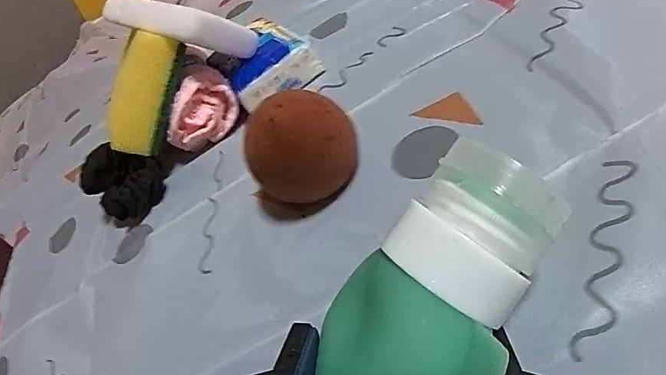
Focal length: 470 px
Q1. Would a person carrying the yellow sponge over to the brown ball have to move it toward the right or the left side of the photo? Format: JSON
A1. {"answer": "right"}

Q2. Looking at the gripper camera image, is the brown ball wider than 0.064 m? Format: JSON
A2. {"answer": false}

